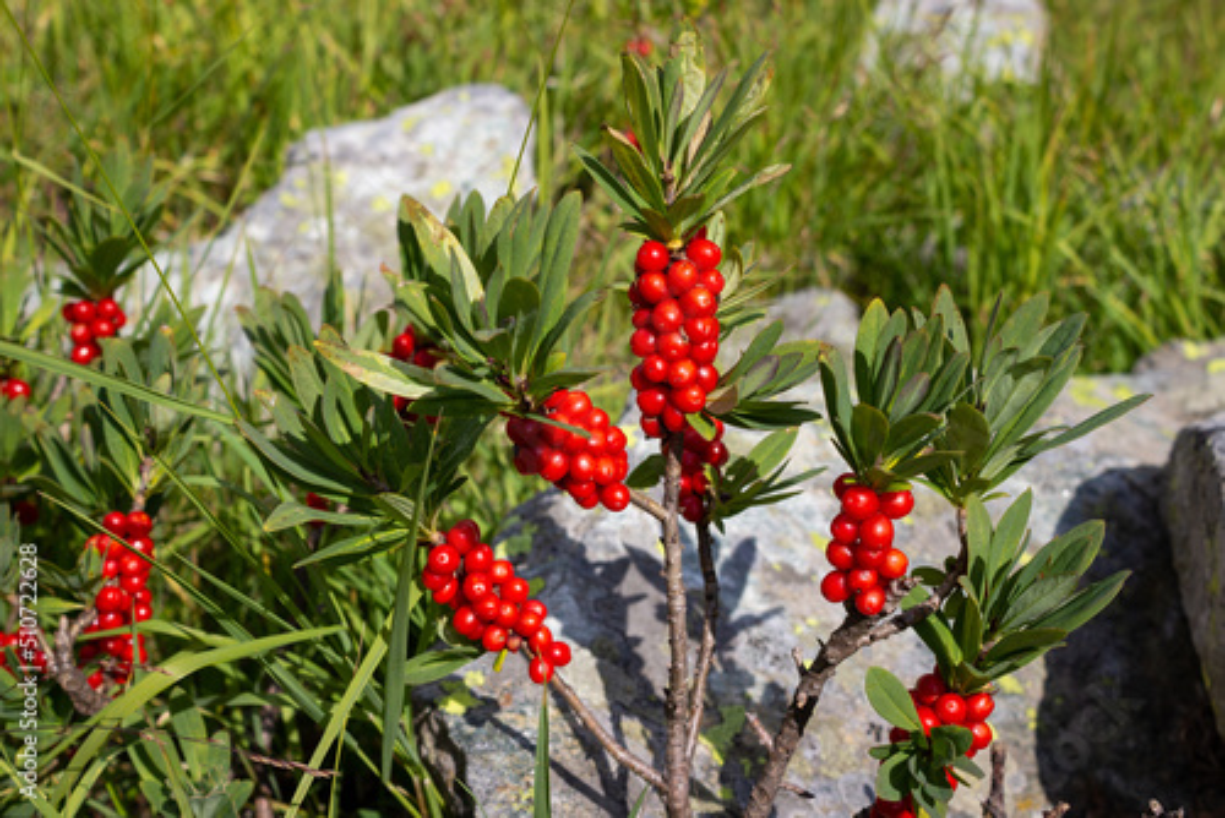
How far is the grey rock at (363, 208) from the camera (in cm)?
92.9
